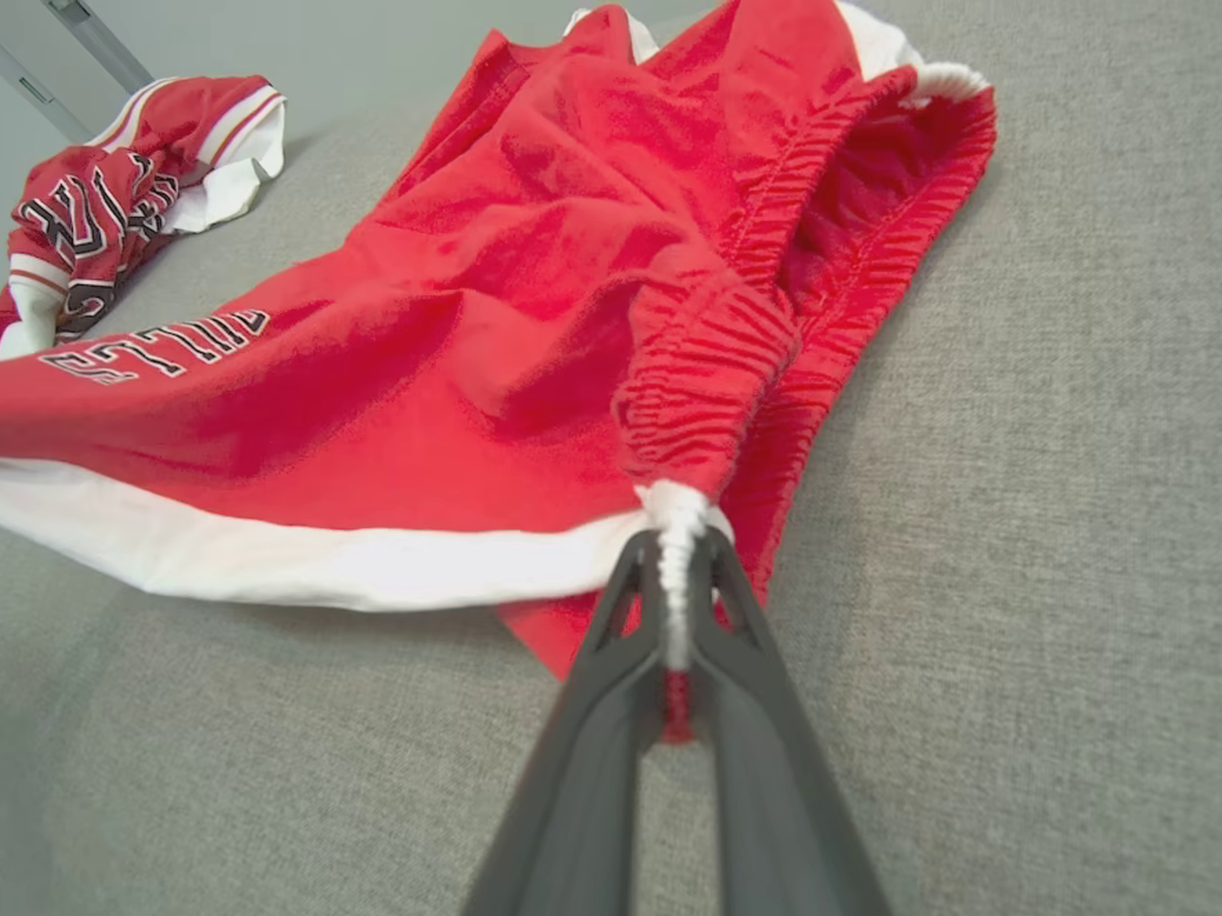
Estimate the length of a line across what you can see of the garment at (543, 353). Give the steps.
Physical span ≈ 24.3 cm
Opposite edges: (105, 570), (993, 131)
Apparent span = √((993 − 105)² + (570 − 131)²) = 991 px
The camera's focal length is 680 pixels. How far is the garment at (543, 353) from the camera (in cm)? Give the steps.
Depth = focal length × physical span ÷ apparent span = 680 × 24.3 ÷ 991 = 16.7 cm
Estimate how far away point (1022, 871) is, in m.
0.101
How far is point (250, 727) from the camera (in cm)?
18.2
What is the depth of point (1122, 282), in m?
0.141
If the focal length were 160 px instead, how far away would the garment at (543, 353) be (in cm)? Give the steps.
Depth = focal length × physical span ÷ apparent span = 160 × 24.3 ÷ 991 = 3.9 cm
